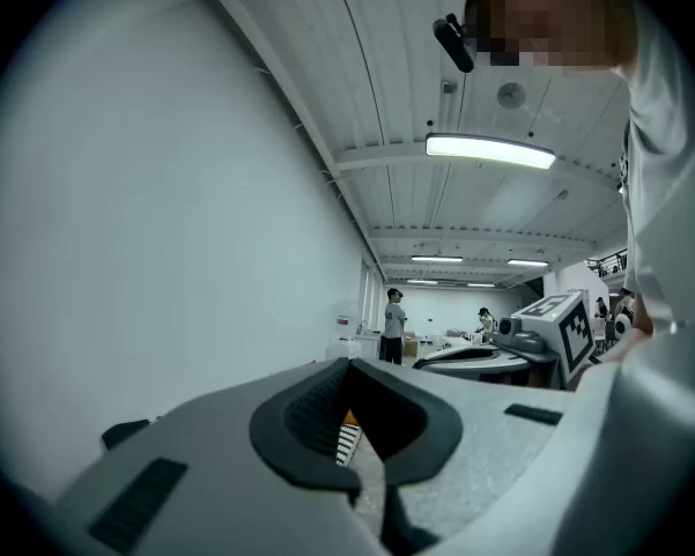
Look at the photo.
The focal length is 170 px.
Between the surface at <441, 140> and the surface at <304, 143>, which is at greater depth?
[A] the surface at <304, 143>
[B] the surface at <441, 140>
[A]
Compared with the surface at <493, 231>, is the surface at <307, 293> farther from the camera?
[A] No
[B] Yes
[A]
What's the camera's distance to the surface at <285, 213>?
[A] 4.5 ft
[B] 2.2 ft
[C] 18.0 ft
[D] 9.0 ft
[A]
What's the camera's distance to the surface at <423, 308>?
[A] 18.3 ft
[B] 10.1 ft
[A]
